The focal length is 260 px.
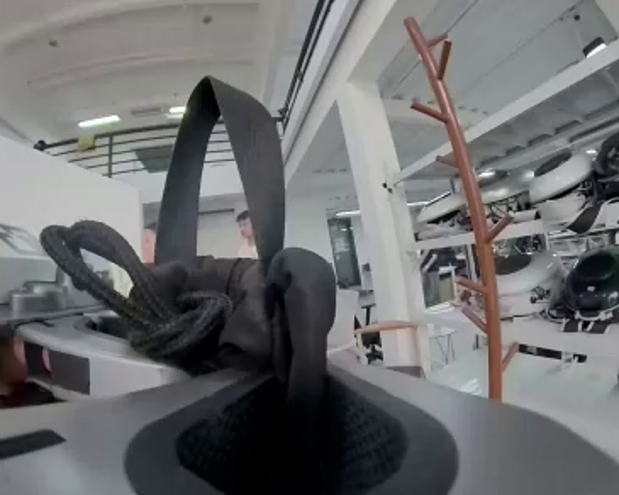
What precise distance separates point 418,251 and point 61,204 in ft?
9.218

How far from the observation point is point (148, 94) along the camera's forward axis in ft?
16.537

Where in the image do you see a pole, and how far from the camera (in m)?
(482, 244), 0.524 m

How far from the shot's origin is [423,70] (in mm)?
1995

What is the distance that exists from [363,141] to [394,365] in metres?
1.571

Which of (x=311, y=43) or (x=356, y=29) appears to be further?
(x=311, y=43)

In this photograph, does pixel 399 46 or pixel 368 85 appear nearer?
pixel 399 46

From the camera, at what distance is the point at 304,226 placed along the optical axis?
474.9 cm

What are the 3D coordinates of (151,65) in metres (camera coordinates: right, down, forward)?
(-3.338, -3.881, 4.213)

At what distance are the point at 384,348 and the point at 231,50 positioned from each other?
5.952 meters

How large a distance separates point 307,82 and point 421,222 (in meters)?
1.691

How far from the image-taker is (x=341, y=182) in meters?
4.727

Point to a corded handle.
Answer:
(114, 278)

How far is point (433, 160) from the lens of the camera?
48.62 inches

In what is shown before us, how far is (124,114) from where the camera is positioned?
5.194 meters

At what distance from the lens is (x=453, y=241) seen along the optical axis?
1.179 meters

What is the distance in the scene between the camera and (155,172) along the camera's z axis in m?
3.719

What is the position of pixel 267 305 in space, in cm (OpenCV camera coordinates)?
(-1.7, 2.3, 10.0)

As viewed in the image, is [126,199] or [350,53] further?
[126,199]
